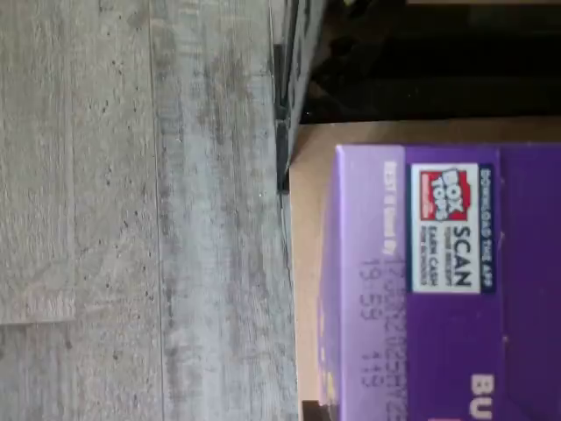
Question: is the tan shelf board at (308, 218) more distant from the lens than the surface at (153, 100)
(Y/N)
Answer: N

Question: What distance is the surface at (244, 398) from the camera at (millimeters)? Use a full sentence.
Answer: From the lens, the surface at (244, 398) is about 365 mm away.

Question: Please report the distance between the lens and the surface at (326, 171). Report lengths in millimeters. Use a full sentence.
Answer: In camera coordinates, the surface at (326, 171) has a depth of 307 mm.

Question: Depth estimate for the surface at (443, 95), please. Report lengths in millimeters. Use a full sentence.
Answer: From the lens, the surface at (443, 95) is about 257 mm away.

Question: How far from the camera would you say the surface at (245, 287) is (millimeters)? Use a full sentence.
Answer: The surface at (245, 287) is at a depth of 372 mm.

Question: what depth is the surface at (10, 147) at
Report lengths in millimeters. Use a full sentence.
Answer: Seen from the camera, the surface at (10, 147) lies at a depth of 370 mm.

Question: The tan shelf board at (308, 218) from the surface at (153, 100), distance (millimeters)? Use a full sentence.
Answer: Measured point to point, the tan shelf board at (308, 218) and the surface at (153, 100) are 156 mm apart.

